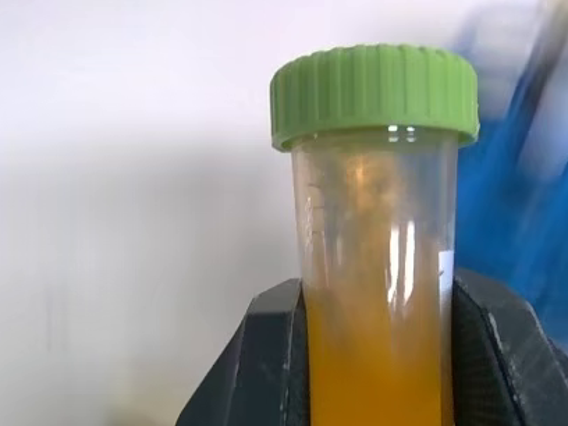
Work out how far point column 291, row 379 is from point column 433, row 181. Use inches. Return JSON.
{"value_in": 1.4}
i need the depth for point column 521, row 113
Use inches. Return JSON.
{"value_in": 7.6}
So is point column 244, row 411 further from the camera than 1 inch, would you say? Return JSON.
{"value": true}
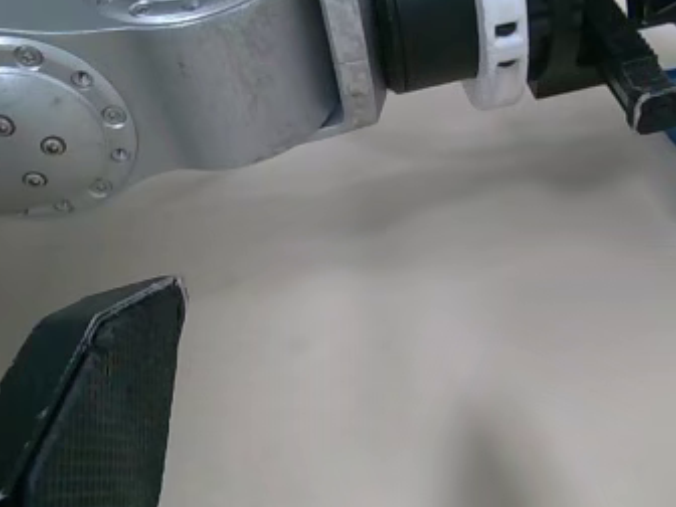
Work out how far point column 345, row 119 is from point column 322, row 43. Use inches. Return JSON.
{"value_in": 0.8}
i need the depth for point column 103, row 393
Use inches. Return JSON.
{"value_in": 3.0}
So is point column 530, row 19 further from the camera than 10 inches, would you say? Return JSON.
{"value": false}
